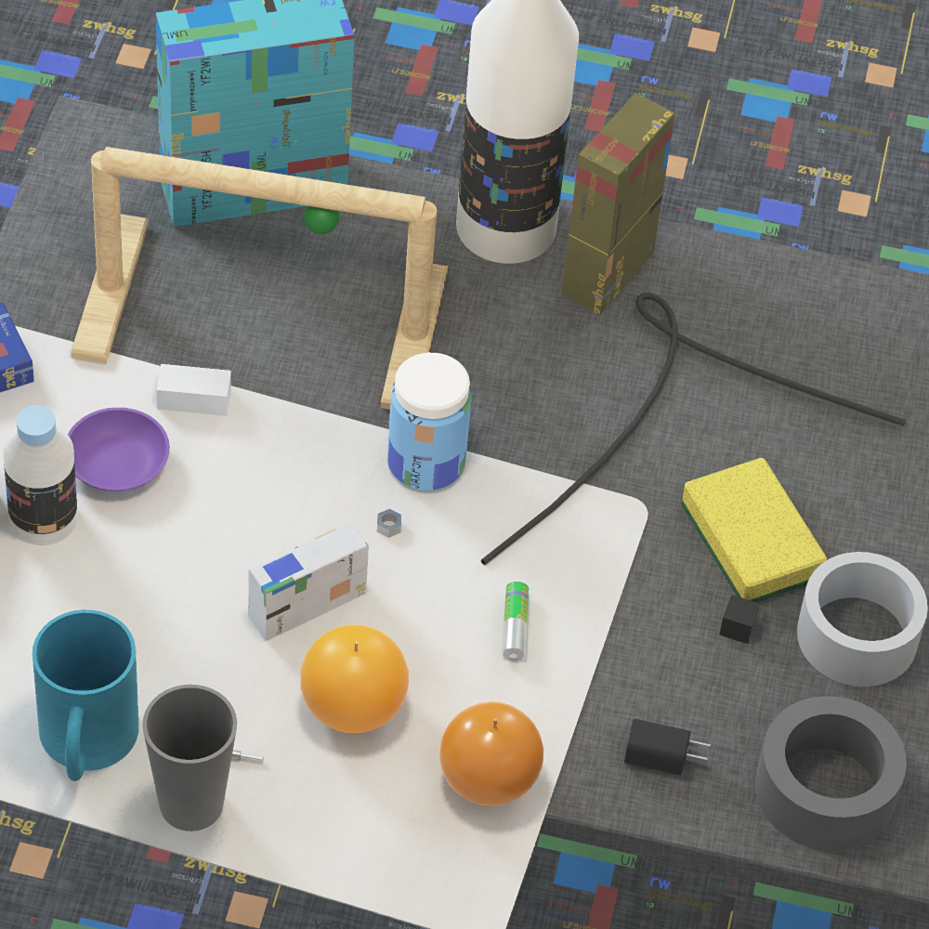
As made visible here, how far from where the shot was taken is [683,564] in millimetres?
2605

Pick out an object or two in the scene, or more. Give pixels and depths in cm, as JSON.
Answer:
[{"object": "block", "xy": [193, 389], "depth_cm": 265.3}]

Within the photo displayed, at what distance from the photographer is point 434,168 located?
12.069 ft

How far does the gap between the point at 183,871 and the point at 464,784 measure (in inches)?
29.42

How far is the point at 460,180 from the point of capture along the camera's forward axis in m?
2.768

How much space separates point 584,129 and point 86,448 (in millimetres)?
1241

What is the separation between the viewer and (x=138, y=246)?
2.766m

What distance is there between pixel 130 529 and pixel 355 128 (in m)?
1.208

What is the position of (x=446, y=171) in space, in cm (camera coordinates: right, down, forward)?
(-2.1, -33.4, 367.7)

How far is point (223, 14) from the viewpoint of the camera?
2676 millimetres

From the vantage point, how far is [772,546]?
2585 mm

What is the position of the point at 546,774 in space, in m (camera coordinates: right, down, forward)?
(0.063, 0.237, 2.472)

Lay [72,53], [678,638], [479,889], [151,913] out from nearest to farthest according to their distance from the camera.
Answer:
1. [479,889]
2. [678,638]
3. [151,913]
4. [72,53]

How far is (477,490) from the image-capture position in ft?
8.651

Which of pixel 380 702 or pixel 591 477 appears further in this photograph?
pixel 591 477

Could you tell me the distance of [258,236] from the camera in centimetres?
279.8

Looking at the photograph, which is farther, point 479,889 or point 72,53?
point 72,53

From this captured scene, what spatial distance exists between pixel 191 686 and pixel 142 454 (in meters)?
0.321
